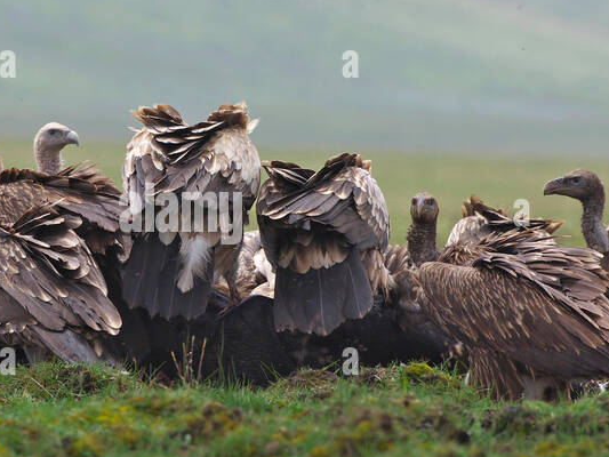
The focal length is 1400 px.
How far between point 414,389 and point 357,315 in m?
0.85

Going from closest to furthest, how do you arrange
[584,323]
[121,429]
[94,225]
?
[121,429] → [584,323] → [94,225]

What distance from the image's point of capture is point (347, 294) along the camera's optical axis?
11.7 metres

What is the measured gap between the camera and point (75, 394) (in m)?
10.1

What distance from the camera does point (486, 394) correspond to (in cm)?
1083

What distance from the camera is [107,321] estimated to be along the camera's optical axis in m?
11.0

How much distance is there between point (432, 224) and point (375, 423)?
14.2 feet

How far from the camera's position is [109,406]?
8.99 metres

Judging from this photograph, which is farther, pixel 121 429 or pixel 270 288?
pixel 270 288

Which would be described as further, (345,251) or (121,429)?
(345,251)

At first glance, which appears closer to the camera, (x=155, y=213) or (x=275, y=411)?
(x=275, y=411)

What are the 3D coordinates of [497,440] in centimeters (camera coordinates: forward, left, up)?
(835, -113, -125)

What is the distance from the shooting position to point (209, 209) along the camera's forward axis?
11.5 metres

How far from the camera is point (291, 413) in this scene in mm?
9233

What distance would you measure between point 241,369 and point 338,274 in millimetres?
1141

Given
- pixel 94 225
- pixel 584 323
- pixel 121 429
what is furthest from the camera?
pixel 94 225

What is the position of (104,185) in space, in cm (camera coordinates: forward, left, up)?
(1254, 180, 39)

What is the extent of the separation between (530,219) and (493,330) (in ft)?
6.21

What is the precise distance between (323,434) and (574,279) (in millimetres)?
3269

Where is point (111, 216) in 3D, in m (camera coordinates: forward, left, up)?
(12.16, 1.69, 0.11)

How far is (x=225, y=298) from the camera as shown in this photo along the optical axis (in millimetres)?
13160

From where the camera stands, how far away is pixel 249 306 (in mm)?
12210

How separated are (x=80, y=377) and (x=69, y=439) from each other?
2422mm
